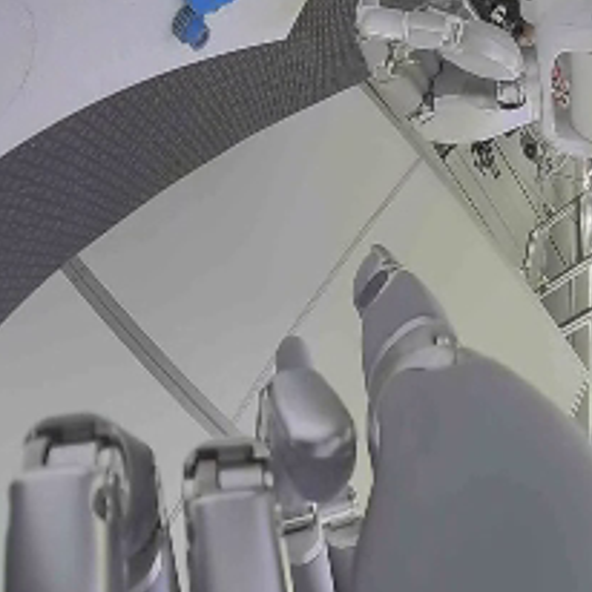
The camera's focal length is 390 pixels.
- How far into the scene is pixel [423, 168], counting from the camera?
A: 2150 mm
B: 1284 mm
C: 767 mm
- B
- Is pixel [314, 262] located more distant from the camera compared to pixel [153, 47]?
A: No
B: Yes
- B
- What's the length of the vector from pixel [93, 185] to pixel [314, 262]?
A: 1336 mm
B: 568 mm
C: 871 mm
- C
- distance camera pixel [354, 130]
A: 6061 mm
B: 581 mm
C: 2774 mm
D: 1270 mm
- D
